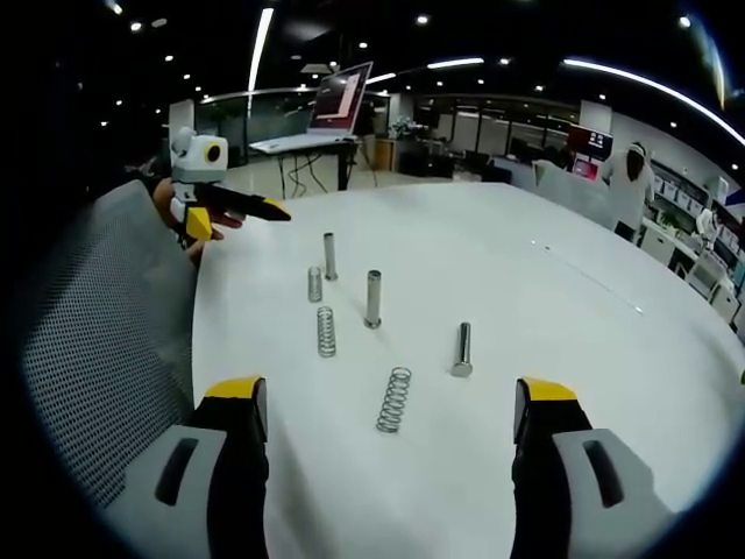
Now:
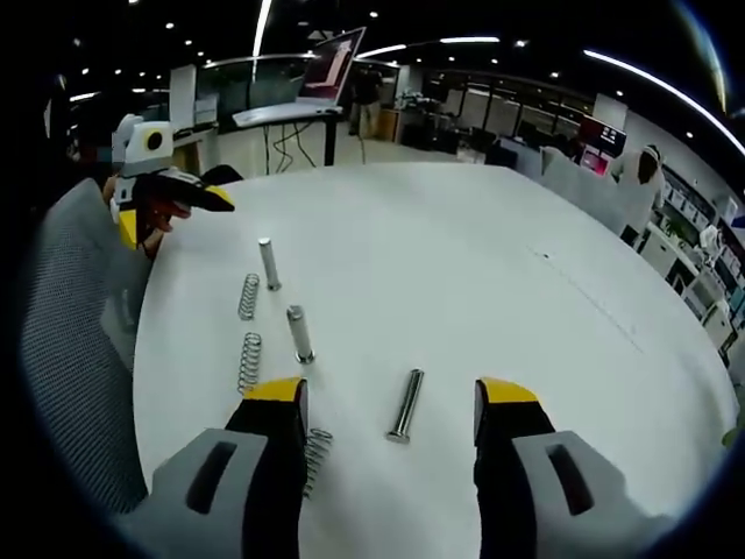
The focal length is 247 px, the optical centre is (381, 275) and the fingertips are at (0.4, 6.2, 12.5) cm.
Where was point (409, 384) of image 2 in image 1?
[461, 332]
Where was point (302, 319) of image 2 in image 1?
[380, 281]
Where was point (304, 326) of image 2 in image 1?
[380, 288]
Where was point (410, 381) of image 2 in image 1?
[461, 330]
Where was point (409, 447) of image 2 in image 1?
[470, 379]
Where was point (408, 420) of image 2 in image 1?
[468, 355]
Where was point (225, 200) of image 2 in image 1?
[282, 211]
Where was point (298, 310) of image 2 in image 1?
[377, 272]
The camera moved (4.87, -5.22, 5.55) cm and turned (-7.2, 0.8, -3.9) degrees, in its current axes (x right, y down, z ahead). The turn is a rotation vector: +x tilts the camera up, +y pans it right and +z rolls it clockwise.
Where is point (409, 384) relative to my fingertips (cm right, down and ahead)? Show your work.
Same point in image 1: (461, 332)
Lens distortion: small
With the camera's turn undone = (461, 332) rotated by (7.2, -0.8, 3.9) degrees = (453, 305)
Shift in y = 305 - 384 = -79 px
Pixels from centre = 305 - 275 = 30 px
Depth = (focal length × move down - pixels from centre × move ahead) / shift = (247 × (-5.22) - 30 × 5.55) / (-79) = (-1289.34 - 166.5) / (-79) = -1455.84 / (-79) = 18.4 cm
Right of the camera ≈ 2.2 cm
Down from the camera ≈ 8.7 cm
Offset = (right, down, depth) - fingertips = (2.2, 8.7, 18.4) - (0.4, 6.2, 12.5) = (1.8, 2.5, 5.9) cm
Between the fingers? no
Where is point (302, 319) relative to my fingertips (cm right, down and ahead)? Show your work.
Same point in image 1: (380, 281)
Lens distortion: small
With the camera's turn undone = (380, 281) rotated by (7.2, -0.8, 3.9) degrees = (377, 250)
Shift in x = 377 - 302 = 75 px
Pixels from centre = 377 - 381 = -4 px
Depth = (focal length × move right - pixels from centre × move ahead) / shift = (247 × 4.87 - (-4) × 5.55) / 75 = (1202.89 - (-22.2)) / 75 = 1225.09 / 75 = 16.3 cm
Right of the camera ≈ -5.5 cm
Down from the camera ≈ 3.0 cm
Offset = (right, down, depth) - fingertips = (-5.5, 3.0, 16.3) - (0.4, 6.2, 12.5) = (-5.9, -3.2, 3.8) cm
Between the fingers? no
